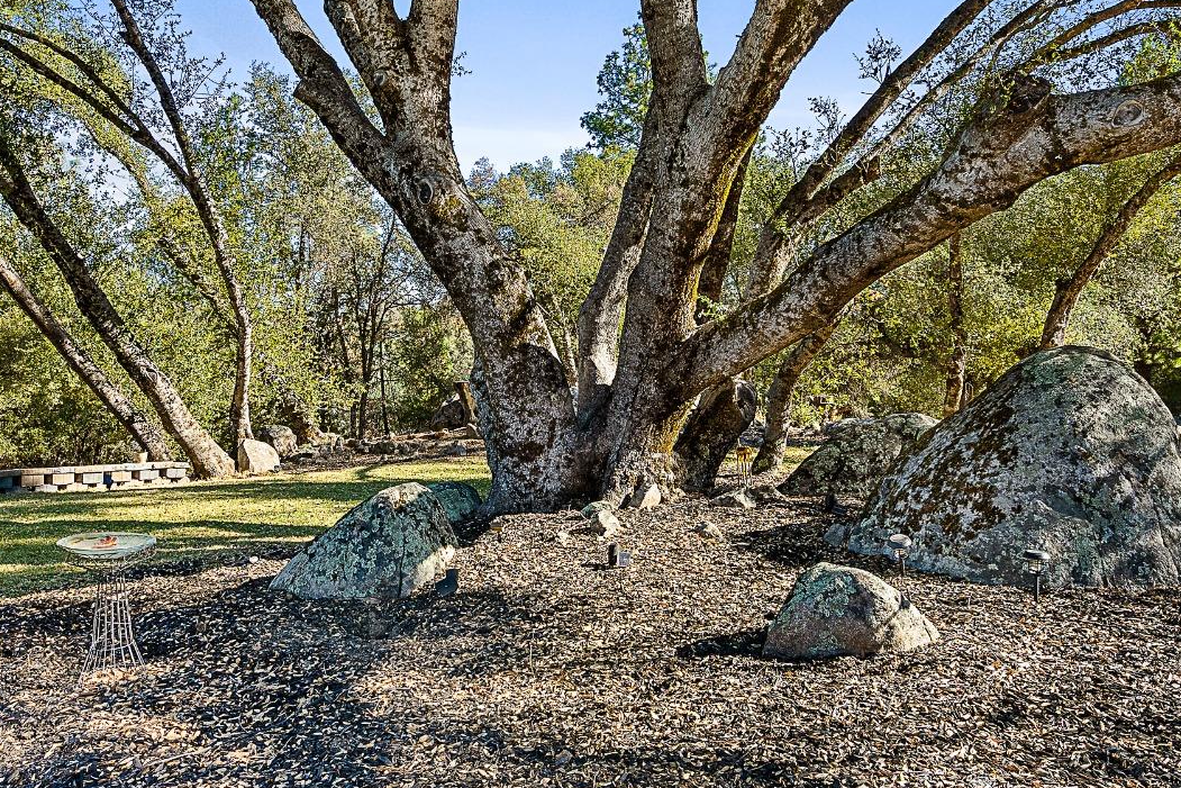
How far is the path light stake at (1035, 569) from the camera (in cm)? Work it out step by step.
Edges: (1047, 552), (1035, 603)
Physical span ≈ 31.0 cm
Span in pixels = √((1047 - 1035)² + (603 - 552)²) = 52 px
Focal length ≈ 810 px
Distance = focal length × physical span / span in pixels = 810 × 31.0 / 52 = 482.9 cm
